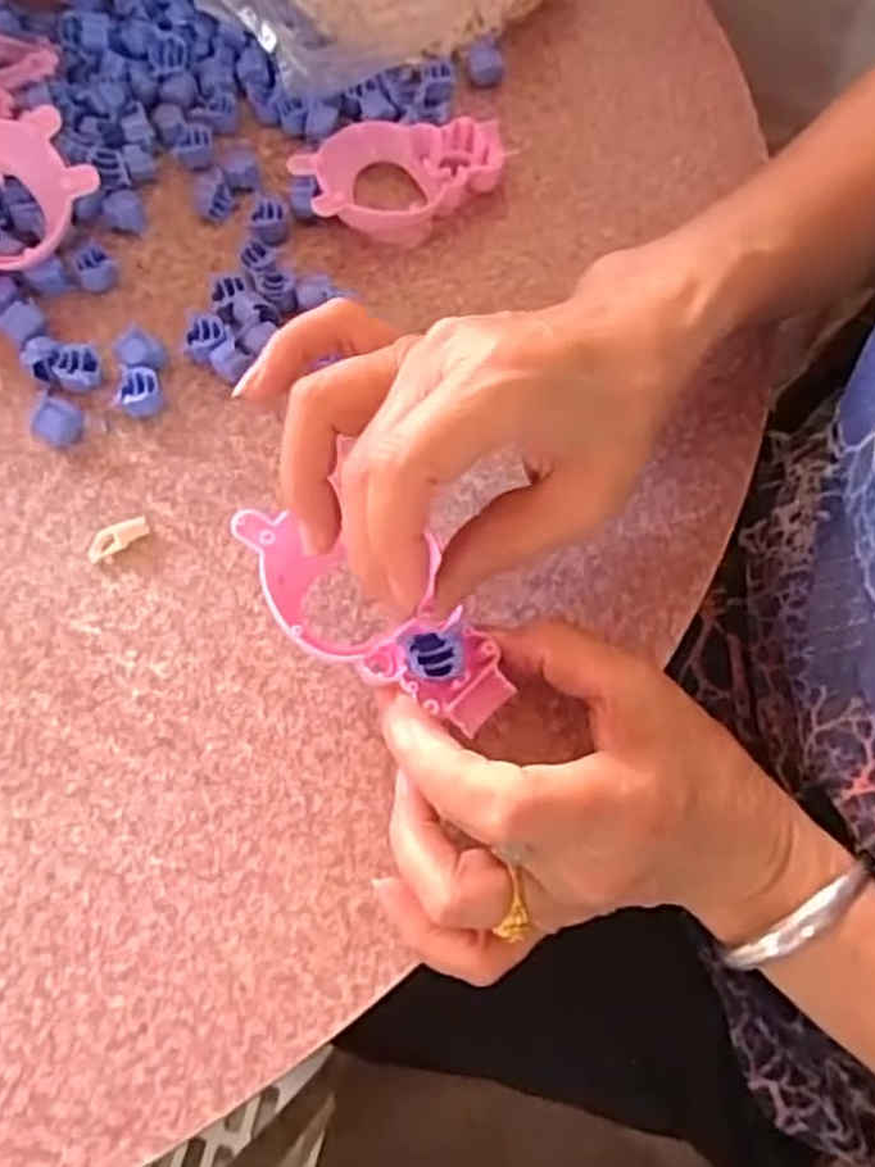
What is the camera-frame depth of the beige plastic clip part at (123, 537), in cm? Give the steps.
Edge pixels: (88, 554), (147, 520)
True size parallel to the image plane ≈ 2.7 cm
Apparent size = √((147 − 88)² + (554 − 520)²) = 68 px
Focal length ≈ 860 px
Distance = focal length × true size ÷ apparent size = 860 × 2.7 ÷ 68 = 34.1 cm
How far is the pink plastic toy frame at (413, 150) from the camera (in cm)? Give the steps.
Edge pixels: (286, 165), (509, 152)
True size parallel to the image plane ≈ 10.3 cm
Apparent size = √((509 − 286)² + (165 − 152)²) = 223 px
Distance = focal length × true size ÷ apparent size = 860 × 10.3 ÷ 223 = 39.7 cm
